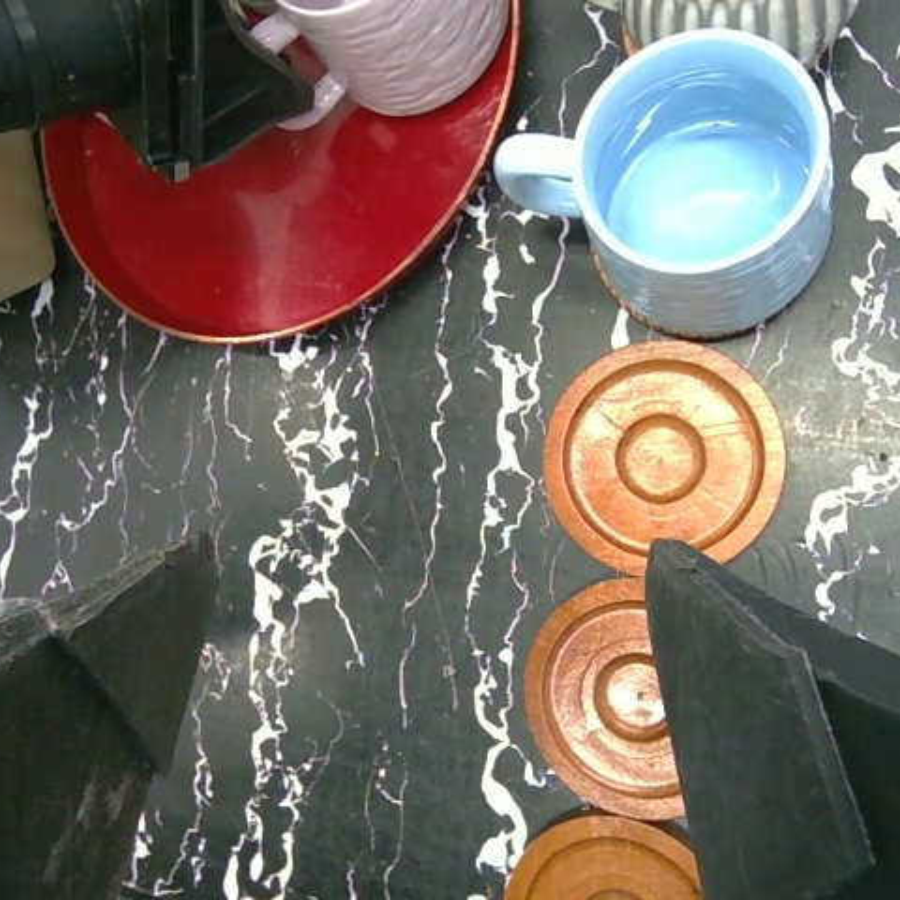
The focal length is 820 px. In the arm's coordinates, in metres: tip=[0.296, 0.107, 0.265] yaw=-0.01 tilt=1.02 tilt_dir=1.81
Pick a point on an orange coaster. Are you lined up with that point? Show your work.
Orange coaster: pixel (666, 439)
Where the gripper would land, going straight down: (639, 541)
Error right in the image: about 0.015 m
Error up in the image: about 0.047 m
Image right, in the arm's axes = (cos(yaw), sin(yaw)) = (cos(-0.01), sin(-0.01)) = (1.000, -0.010)
Image up, in the arm's axes = (-sin(yaw), cos(yaw)) = (0.010, 1.000)
Move = error right * image right + error up * image up = 0.015 * (1.000, -0.010) + 0.047 * (0.010, 1.000) = (0.015, 0.047) m
Target = tip + move = (0.296, 0.107) + (0.015, 0.047) = (0.311, 0.154) m
Length of the move = sqrt(0.015^2 + 0.047^2) = 0.049 m
Lined up (within 0.02 m)? 0.049 >= 0.02, so no
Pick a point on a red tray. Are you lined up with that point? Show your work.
Red tray: pixel (235, 254)
Where the gripper would land, going straight down: (639, 541)
Error right in the image: about -0.224 m
Error up in the image: about 0.165 m
Image right, in the arm's axes = (cos(yaw), sin(yaw)) = (cos(-0.01), sin(-0.01)) = (1.000, -0.010)
Image up, in the arm's axes = (-sin(yaw), cos(yaw)) = (0.010, 1.000)
Move = error right * image right + error up * image up = -0.224 * (1.000, -0.010) + 0.165 * (0.010, 1.000) = (-0.222, 0.167) m
Target = tip + move = (0.296, 0.107) + (-0.222, 0.167) = (0.074, 0.274) m
Length of the move = sqrt((-0.222)^2 + 0.167^2) = 0.278 m
Lined up (within 0.02 m)? 0.278 >= 0.02, so no
